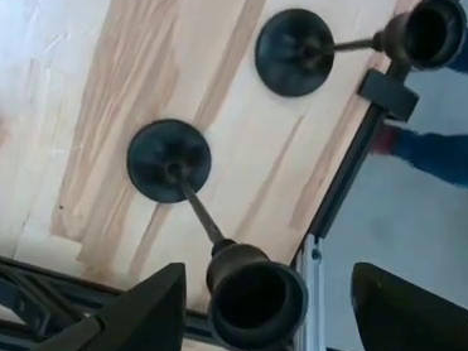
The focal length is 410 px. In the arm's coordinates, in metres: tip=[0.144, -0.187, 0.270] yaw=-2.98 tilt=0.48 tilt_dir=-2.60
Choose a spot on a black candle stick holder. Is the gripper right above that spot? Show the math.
Black candle stick holder: pixel (421, 38)
Going straight down, the gripper lands at: (236, 263)
Gap right in the picture ≈ 0.124 m
Gap up in the picture ≈ 0.089 m
Picture right, in the arm's axes = (cos(yaw), sin(yaw)) = (cos(-2.98), sin(-2.98)) = (-0.987, -0.161)
Picture up, in the arm's axes = (-sin(yaw), cos(yaw)) = (0.161, -0.987)
Move = gap right · picture right + gap up · picture up = 0.124 · (-0.987, -0.161) + 0.089 · (0.161, -0.987) = (-0.108, -0.108) m
New position = tip + move = (0.144, -0.187) + (-0.108, -0.108) = (0.036, -0.295) m
Length of the move = √((-0.108)² + (-0.108)²) = 0.153 m
Lined up (within 0.02 m)? 0.153 ≥ 0.02, so no
